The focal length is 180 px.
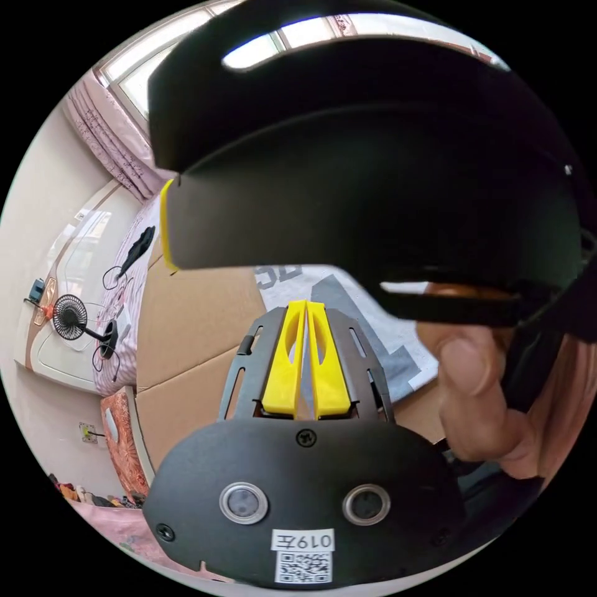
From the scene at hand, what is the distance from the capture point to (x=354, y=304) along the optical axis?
29.0cm

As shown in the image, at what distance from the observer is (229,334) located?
1.161 ft

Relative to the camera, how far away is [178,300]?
0.477 meters

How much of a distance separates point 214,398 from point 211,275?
0.324 m

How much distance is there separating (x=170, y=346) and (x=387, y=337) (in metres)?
0.544

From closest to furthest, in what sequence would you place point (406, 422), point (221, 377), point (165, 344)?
point (406, 422), point (221, 377), point (165, 344)

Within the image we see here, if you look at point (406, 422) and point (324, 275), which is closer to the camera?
point (406, 422)

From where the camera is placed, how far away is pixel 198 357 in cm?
36.2

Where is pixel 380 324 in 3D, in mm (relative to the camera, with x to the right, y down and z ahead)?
(127, 33, 264)

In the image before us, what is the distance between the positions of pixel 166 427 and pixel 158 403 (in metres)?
0.079

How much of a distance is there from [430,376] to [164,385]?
2.016ft

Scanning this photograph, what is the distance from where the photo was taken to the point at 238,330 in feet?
1.152

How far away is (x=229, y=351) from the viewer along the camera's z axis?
1.111 ft

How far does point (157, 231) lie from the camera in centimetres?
93.8

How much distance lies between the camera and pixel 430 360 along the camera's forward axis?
21.9cm

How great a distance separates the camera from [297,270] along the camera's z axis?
1.098 ft

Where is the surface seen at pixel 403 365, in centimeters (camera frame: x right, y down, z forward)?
(15.6, 9.4, 23.1)

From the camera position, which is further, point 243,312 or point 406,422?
point 243,312

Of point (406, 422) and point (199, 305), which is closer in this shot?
point (406, 422)

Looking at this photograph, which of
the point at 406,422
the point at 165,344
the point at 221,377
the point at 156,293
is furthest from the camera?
the point at 156,293

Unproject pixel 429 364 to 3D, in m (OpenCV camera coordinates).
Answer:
(0.197, 0.093, 0.218)

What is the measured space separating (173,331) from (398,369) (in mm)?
562

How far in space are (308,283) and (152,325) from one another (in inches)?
22.83
